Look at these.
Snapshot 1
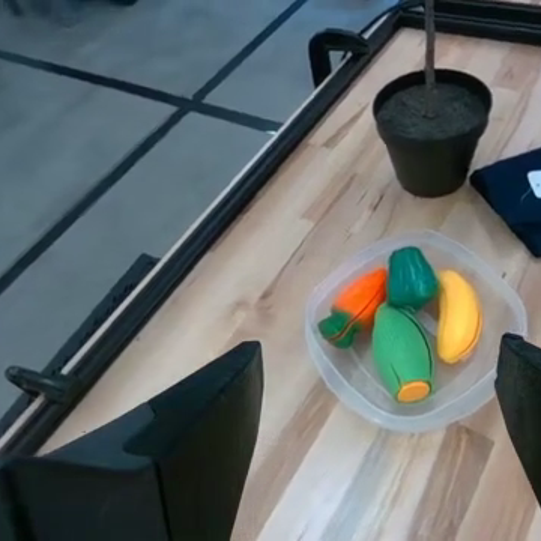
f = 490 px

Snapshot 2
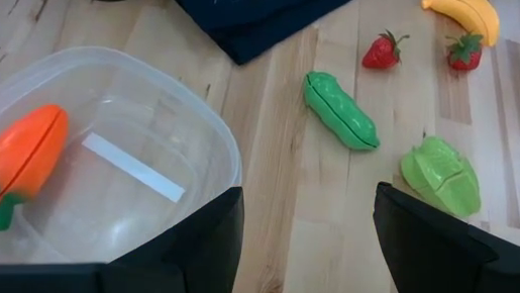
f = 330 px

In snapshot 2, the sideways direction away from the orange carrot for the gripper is right.
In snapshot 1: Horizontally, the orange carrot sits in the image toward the right.
